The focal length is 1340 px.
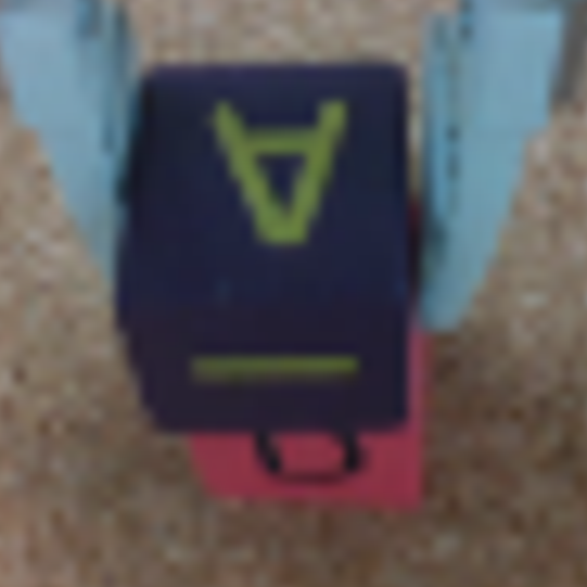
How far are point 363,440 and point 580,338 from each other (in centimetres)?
5.1

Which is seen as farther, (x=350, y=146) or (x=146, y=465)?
(x=146, y=465)

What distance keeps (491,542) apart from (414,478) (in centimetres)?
1.6

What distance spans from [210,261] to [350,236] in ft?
0.058

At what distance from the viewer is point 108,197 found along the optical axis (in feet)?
0.557

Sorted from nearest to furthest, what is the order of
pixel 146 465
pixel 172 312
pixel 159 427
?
pixel 172 312, pixel 159 427, pixel 146 465

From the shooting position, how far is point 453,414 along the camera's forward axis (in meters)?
0.218

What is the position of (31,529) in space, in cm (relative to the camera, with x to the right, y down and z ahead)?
(-4.1, 3.7, 21.5)

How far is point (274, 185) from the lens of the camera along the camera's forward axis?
0.563 feet

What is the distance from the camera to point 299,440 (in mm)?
193

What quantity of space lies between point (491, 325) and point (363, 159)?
2.50 inches

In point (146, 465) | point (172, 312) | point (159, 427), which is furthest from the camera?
point (146, 465)

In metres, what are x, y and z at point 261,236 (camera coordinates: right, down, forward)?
(-0.004, -0.007, 0.168)

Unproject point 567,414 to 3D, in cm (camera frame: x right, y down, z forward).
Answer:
(4.4, 1.9, 21.6)

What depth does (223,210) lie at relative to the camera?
17.1 cm

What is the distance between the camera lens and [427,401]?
214 mm

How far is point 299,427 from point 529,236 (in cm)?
6.6

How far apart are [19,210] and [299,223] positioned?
0.314 feet

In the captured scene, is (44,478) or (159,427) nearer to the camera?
(159,427)

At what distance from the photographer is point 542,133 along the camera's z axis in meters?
0.247

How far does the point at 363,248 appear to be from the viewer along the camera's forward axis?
0.546 feet

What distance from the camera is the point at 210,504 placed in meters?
0.214

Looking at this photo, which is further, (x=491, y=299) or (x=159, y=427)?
(x=491, y=299)
